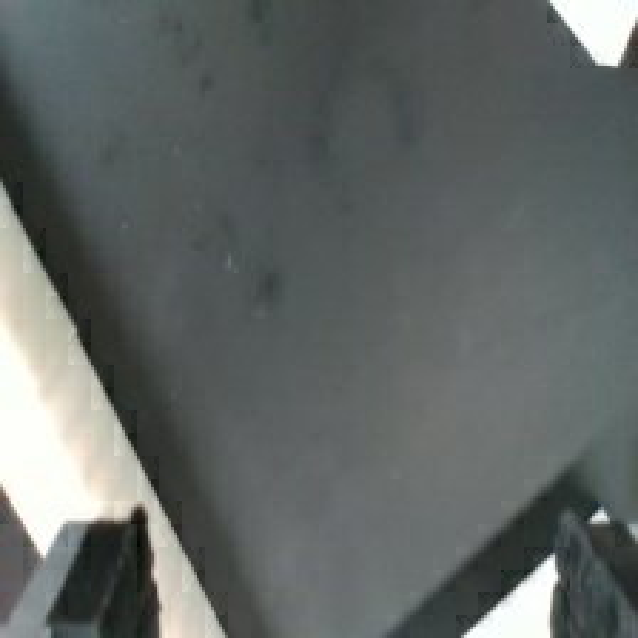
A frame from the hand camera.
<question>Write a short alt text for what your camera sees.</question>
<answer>Close view of a plain, lightly marked surface</answer>
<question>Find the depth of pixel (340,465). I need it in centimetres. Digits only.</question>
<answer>17.9</answer>
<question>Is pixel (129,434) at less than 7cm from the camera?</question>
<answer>no</answer>
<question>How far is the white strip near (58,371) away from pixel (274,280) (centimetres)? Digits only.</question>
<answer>7.2</answer>
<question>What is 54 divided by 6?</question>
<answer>Nine</answer>
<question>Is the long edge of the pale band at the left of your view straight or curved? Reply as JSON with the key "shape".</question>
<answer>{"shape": "straight"}</answer>
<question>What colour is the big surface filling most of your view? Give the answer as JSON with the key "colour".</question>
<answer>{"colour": "dark grey"}</answer>
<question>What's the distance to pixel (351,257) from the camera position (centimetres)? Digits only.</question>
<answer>16.4</answer>
